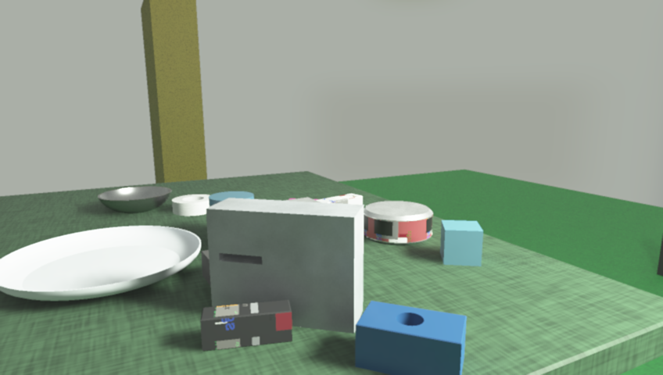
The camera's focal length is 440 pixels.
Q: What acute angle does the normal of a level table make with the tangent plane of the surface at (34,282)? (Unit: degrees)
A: 90°
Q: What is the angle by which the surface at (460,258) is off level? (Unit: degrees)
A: 90°
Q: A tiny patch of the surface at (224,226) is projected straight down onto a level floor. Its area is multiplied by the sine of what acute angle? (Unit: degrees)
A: 0°
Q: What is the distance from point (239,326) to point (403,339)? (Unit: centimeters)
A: 11.0 centimetres
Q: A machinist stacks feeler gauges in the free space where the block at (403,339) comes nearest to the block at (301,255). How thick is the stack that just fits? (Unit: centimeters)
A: 1.3 centimetres
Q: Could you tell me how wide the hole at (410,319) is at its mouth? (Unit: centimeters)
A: 1.7 centimetres
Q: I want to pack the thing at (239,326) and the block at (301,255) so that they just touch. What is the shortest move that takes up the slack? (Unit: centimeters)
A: 0.4 centimetres
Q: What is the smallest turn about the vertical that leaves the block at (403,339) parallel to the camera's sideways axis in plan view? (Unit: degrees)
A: 21°
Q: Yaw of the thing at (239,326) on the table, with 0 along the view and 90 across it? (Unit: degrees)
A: 79°
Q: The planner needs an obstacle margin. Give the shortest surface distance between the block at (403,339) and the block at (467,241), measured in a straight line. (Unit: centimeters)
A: 16.3 centimetres
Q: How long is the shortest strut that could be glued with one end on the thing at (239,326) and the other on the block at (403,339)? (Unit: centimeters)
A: 5.0 centimetres
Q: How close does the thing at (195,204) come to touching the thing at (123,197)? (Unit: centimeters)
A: 1.0 centimetres
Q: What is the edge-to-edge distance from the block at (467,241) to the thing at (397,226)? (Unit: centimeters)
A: 3.1 centimetres
